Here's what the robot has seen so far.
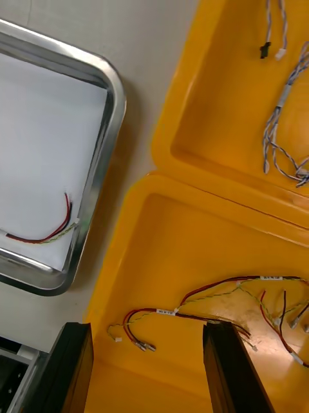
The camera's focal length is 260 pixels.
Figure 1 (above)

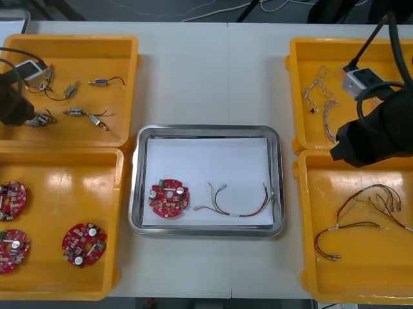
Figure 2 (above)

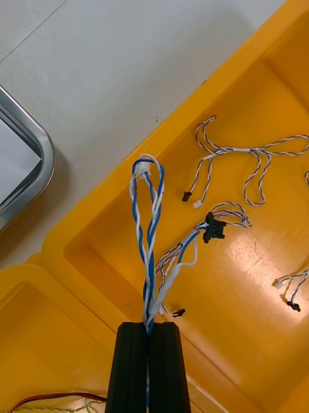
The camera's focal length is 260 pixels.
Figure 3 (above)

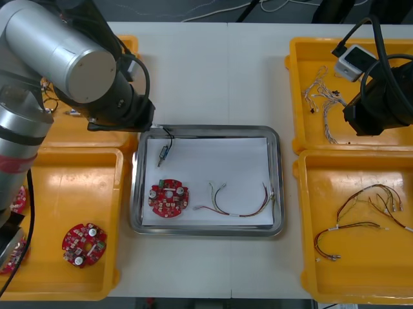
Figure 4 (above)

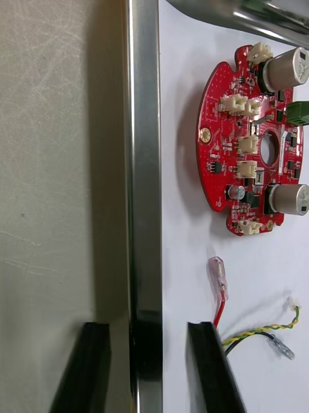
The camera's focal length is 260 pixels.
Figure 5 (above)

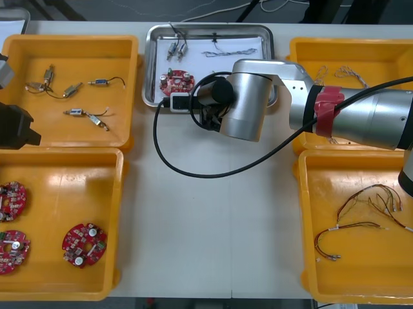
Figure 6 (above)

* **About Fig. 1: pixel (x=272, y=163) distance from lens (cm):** 25.3
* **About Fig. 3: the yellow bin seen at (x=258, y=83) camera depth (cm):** 26.3
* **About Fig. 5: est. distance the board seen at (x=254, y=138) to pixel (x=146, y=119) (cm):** 6.1
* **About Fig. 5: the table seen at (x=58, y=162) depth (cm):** 9.7
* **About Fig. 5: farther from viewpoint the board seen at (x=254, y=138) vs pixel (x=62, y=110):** board seen at (x=254, y=138)
